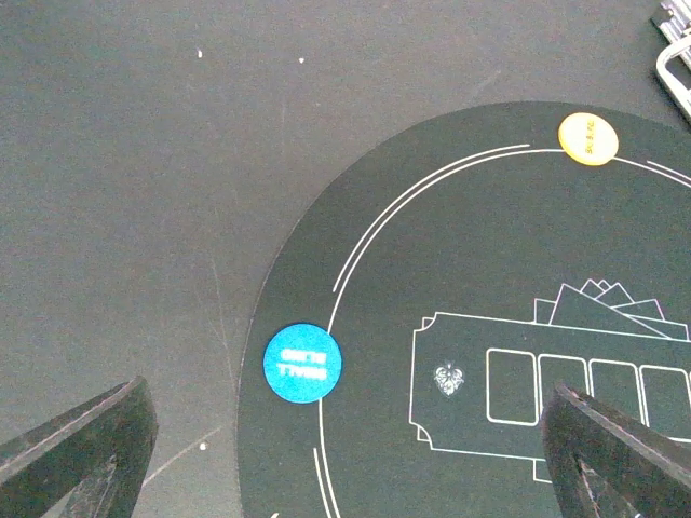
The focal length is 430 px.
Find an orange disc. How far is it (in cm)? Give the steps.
Location: (587, 138)
Edge pixels: (566, 117), (610, 161)
Apparent size = √((610 - 566)² + (161 - 117)²) = 62 px
True size ≈ 5.1 cm
Depth = focal length × true size / apparent size = 430 × 5.1 / 62 = 35.4 cm
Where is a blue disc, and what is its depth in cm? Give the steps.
Location: (303, 363)
Edge pixels: (275, 336), (330, 391)
Apparent size = √((330 - 275)² + (391 - 336)²) = 78 px
True size ≈ 4.9 cm
Depth = focal length × true size / apparent size = 430 × 4.9 / 78 = 27.0 cm
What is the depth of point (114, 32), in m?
0.355
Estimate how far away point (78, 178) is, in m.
0.304
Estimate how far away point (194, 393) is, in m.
0.259
